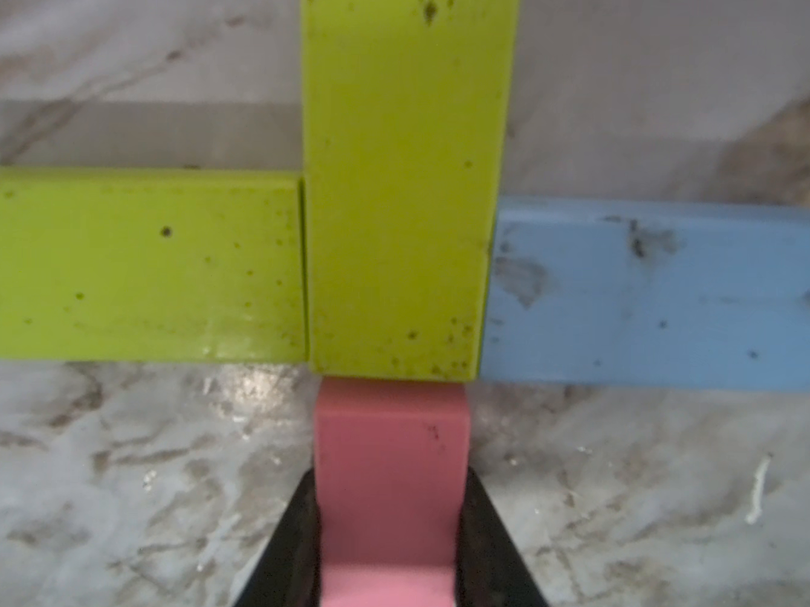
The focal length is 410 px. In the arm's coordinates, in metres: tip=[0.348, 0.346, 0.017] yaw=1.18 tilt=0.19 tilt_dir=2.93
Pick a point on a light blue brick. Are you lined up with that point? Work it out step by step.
Light blue brick: at (671, 295)
Where the gripper would land: (393, 491)
Offset right in the picture ≈ 0.045 m
Offset up in the picture ≈ 0.052 m
Picture right, in the arm's axes = (cos(yaw), sin(yaw)) = (cos(1.18), sin(1.18)) = (0.381, 0.925)
Picture up, in the arm's axes = (-sin(yaw), cos(yaw)) = (-0.925, 0.381)
Move = offset right × picture right + offset up × picture up = 0.045 × (0.381, 0.925) + 0.052 × (-0.925, 0.381) = (-0.031, 0.061) m
Target = tip + move = (0.348, 0.346) + (-0.031, 0.061) = (0.317, 0.407) m
Distance to move = √((-0.031)² + 0.061²) = 0.068 m
Lined up (within 0.02 m)? 0.068 ≥ 0.02, so no
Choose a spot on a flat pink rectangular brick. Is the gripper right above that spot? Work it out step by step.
Flat pink rectangular brick: at (390, 433)
Where the gripper would land: (393, 491)
Offset right in the picture ≈ -0.001 m
Offset up in the picture ≈ 0.028 m
Picture right, in the arm's axes = (cos(yaw), sin(yaw)) = (cos(1.18), sin(1.18)) = (0.381, 0.925)
Picture up, in the arm's axes = (-sin(yaw), cos(yaw)) = (-0.925, 0.381)
Move = offset right × picture right + offset up × picture up = -0.001 × (0.381, 0.925) + 0.028 × (-0.925, 0.381) = (-0.026, 0.010) m
Target = tip + move = (0.348, 0.346) + (-0.026, 0.010) = (0.322, 0.356) m
Distance to move = √((-0.026)² + 0.010²) = 0.028 m
Lined up (within 0.02 m)? 0.028 ≥ 0.02, so no
